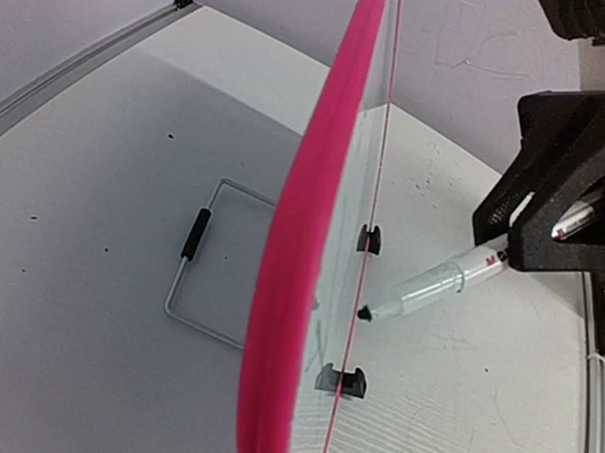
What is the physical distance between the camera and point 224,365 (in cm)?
34.2

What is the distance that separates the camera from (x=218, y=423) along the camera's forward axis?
12.28 inches

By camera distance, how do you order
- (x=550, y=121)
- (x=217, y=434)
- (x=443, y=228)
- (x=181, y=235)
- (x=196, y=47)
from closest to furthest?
1. (x=550, y=121)
2. (x=217, y=434)
3. (x=181, y=235)
4. (x=443, y=228)
5. (x=196, y=47)

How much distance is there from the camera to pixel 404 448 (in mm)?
351

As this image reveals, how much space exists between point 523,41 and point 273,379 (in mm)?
670

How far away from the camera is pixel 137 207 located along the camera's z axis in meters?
0.402

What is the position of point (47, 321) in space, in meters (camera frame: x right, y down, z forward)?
(-0.190, 0.069, 0.307)

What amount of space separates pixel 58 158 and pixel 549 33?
2.071 feet

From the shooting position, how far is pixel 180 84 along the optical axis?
532 mm

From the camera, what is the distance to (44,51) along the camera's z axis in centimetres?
46.6

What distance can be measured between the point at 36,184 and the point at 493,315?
0.486 m

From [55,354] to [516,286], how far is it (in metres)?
0.503

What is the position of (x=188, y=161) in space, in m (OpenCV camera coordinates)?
(-0.114, -0.066, 0.459)

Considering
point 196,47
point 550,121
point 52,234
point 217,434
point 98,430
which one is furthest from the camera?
point 196,47

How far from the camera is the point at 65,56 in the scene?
1.674 ft

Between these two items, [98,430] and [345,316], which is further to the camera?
[345,316]

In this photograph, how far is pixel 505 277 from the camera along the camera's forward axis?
0.535m

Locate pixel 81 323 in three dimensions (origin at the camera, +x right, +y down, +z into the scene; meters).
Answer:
(-0.165, 0.071, 0.318)

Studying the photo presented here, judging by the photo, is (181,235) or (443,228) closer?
(181,235)

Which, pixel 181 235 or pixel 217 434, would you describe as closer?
pixel 217 434

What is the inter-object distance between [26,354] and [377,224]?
1.203 ft

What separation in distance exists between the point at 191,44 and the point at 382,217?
347 mm

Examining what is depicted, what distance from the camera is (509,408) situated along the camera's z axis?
0.415 meters
